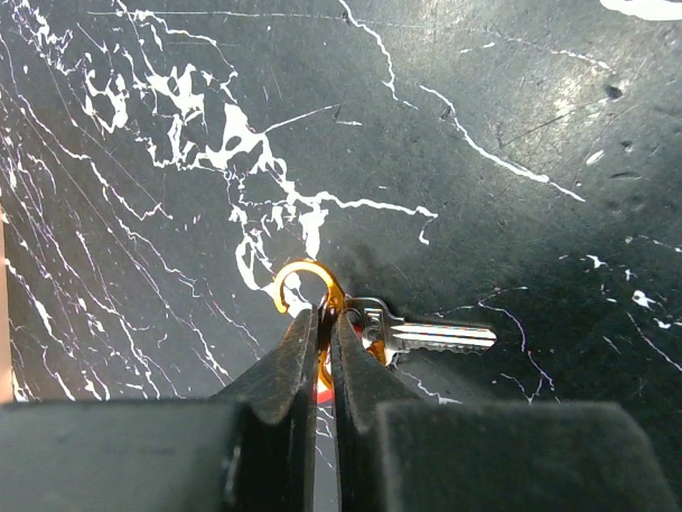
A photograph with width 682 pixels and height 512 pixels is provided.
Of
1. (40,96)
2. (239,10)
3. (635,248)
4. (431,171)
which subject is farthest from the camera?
(40,96)

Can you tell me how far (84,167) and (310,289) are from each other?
6.52 inches

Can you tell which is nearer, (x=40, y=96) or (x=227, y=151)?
(x=227, y=151)

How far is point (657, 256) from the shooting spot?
103 mm

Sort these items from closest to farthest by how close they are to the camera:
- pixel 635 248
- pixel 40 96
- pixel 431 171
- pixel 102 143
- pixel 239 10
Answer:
pixel 635 248, pixel 431 171, pixel 239 10, pixel 102 143, pixel 40 96

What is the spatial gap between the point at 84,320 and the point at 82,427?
0.291 metres

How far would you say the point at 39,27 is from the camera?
0.792 feet

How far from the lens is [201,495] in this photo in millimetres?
29

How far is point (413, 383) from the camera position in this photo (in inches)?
5.81

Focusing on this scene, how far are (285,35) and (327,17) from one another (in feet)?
0.060

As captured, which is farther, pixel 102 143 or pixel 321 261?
pixel 102 143

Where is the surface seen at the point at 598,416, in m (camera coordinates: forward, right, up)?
(0.033, 0.019, -0.012)

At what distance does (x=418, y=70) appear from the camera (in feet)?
0.416

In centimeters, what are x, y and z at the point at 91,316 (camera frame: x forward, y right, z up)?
(27.3, -15.9, -3.8)

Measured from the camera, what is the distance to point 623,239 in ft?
0.349

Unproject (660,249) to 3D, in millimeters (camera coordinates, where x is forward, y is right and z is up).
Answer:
(103, 74, 2)

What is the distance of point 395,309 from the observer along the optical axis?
0.480ft

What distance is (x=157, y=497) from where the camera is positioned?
0.029 meters

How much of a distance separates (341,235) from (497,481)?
0.126 metres

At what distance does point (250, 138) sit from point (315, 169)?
0.033 m

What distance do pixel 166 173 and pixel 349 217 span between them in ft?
0.334

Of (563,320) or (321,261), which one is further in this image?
(321,261)

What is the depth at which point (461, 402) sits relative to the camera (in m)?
0.138
